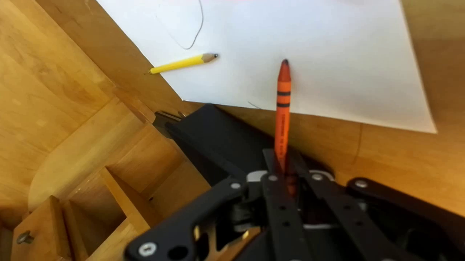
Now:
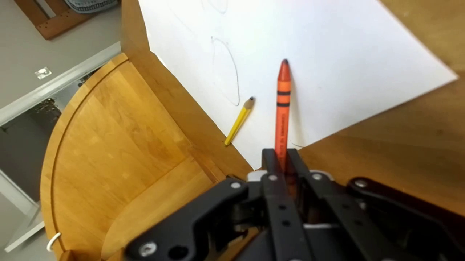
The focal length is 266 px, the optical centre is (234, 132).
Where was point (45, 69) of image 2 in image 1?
out of view
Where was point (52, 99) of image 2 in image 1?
out of view
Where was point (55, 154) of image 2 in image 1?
out of view
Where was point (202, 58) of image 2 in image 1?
out of view
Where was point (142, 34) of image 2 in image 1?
out of view
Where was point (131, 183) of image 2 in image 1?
[49, 130]
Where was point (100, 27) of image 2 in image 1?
out of view
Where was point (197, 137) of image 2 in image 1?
[119, 75]
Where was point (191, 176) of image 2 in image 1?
[119, 119]
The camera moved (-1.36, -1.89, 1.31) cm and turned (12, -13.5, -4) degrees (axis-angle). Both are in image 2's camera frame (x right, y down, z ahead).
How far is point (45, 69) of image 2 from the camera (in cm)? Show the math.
Match in image 1: out of view, so can't triangulate
Estimated depth ≈ 250.5 cm
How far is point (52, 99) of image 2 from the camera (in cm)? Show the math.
Match in image 1: out of view, so can't triangulate
Estimated depth ≈ 277.7 cm
